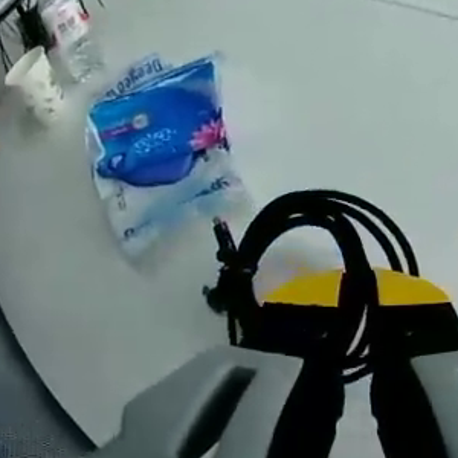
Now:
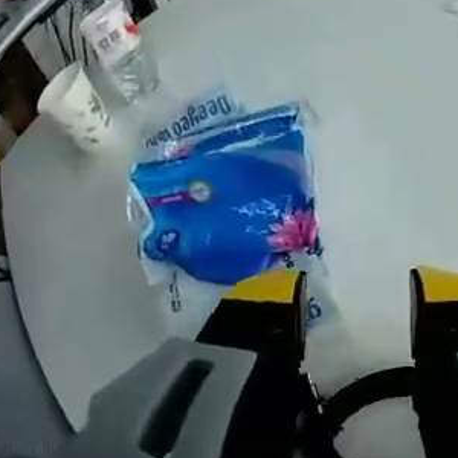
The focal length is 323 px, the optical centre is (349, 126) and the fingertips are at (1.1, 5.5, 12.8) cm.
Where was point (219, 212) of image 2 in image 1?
[154, 134]
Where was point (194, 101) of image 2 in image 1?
[134, 65]
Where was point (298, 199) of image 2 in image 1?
[211, 112]
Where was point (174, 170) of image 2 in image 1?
[123, 104]
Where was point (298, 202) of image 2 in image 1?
[211, 114]
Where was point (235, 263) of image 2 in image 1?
[165, 166]
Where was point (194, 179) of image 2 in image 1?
[137, 112]
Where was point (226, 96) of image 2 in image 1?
[159, 59]
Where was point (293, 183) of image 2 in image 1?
[208, 102]
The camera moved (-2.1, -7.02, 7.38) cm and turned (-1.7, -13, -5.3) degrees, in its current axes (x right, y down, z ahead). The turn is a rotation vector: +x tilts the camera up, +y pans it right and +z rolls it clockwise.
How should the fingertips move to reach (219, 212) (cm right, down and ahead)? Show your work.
In image 1: (154, 134)
Lens distortion: too large to triangulate
Estimated depth ≈ 19.0 cm
Right of the camera ≈ -8.4 cm
Down from the camera ≈ 5.6 cm
Offset = (right, down, depth) − fingertips = (-8.4, 5.6, 19.0) − (1.1, 5.5, 12.8) = (-9.5, 0.1, 6.2) cm
Would the fingertips close on that exact spot? no
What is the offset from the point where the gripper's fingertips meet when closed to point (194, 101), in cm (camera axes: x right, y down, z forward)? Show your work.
In image 1: (134, 65)
Lens distortion: too large to triangulate
Estimated depth ≈ 24.9 cm
Right of the camera ≈ -13.0 cm
Down from the camera ≈ -2.1 cm
Offset = (right, down, depth) − fingertips = (-13.0, -2.1, 24.9) − (1.1, 5.5, 12.8) = (-14.1, -7.6, 12.1) cm
Would the fingertips close on that exact spot? no
